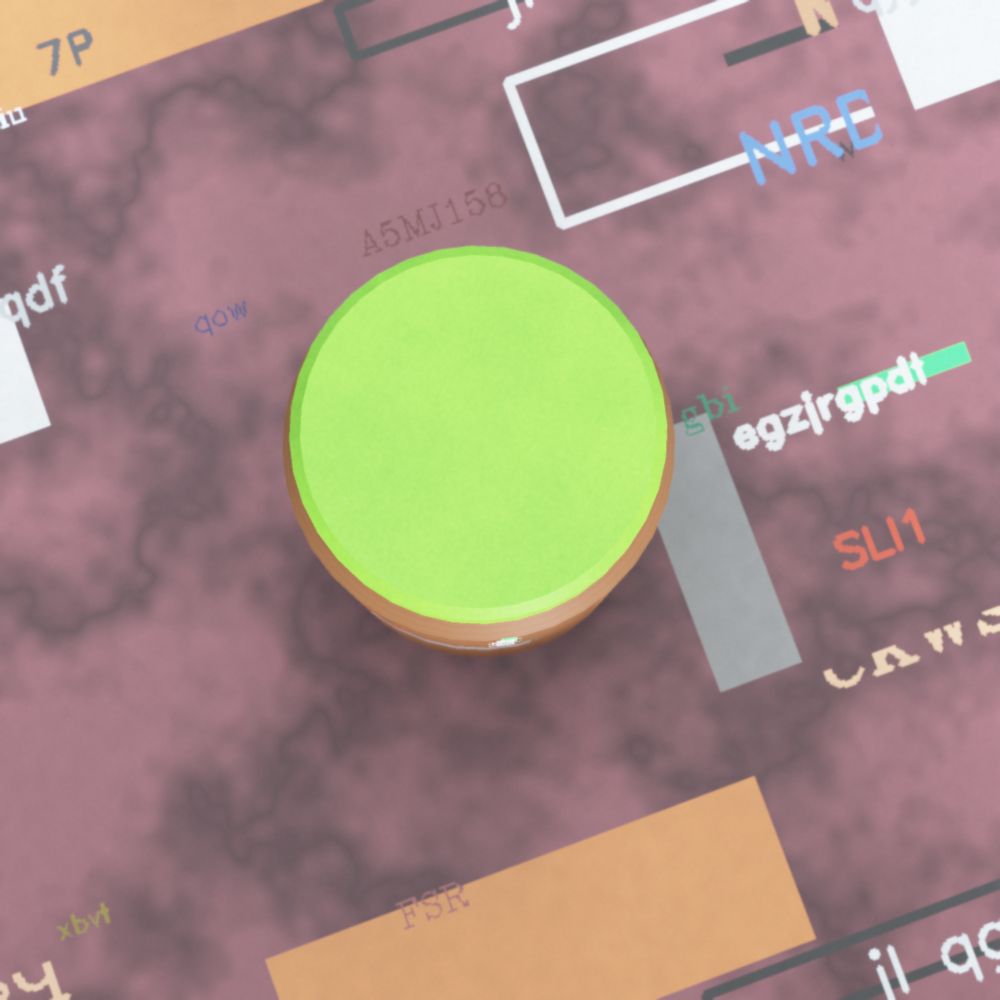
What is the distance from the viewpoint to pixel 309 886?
51.9 cm

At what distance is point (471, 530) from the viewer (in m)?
0.394

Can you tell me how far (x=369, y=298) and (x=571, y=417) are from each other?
41 mm

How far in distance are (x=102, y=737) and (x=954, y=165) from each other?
0.774 feet

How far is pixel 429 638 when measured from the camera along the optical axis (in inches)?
17.25

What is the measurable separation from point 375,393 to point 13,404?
0.160 meters

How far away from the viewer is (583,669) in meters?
0.524

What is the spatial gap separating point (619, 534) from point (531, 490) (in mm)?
17

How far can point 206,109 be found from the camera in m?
0.536

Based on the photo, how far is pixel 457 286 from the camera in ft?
1.308

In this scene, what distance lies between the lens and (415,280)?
399 mm

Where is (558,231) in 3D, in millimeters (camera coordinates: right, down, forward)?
(14, -62, 533)

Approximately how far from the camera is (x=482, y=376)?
0.397 m

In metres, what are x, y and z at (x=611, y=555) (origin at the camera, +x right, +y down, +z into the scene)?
(0.019, 0.010, 0.395)

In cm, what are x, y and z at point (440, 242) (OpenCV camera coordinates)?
(-1.4, -6.0, 53.3)

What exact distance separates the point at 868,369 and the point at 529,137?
9.5cm

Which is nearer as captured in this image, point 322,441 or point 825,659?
point 322,441

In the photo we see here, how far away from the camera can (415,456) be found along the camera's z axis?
15.58 inches

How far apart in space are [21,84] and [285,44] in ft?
0.204

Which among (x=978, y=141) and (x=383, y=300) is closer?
(x=383, y=300)

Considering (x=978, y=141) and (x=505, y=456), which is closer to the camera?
(x=505, y=456)
